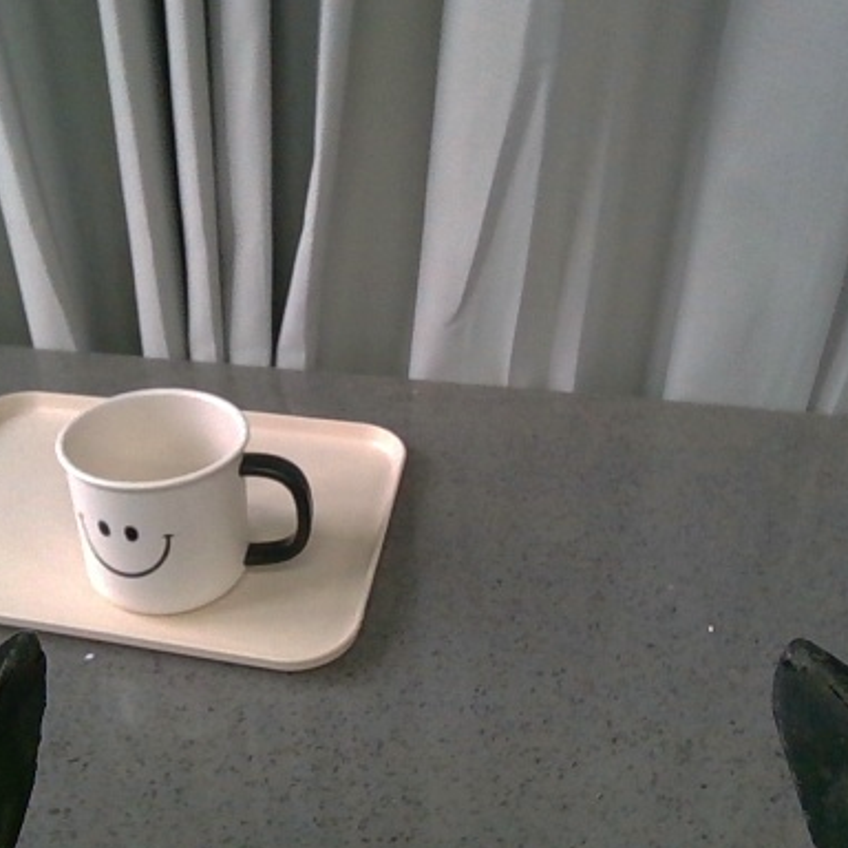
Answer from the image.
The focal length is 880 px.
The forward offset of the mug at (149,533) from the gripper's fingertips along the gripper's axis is 26.3 cm.
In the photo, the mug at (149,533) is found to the left of the gripper.
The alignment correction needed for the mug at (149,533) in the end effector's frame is 9.7 cm to the left and 16.3 cm down.
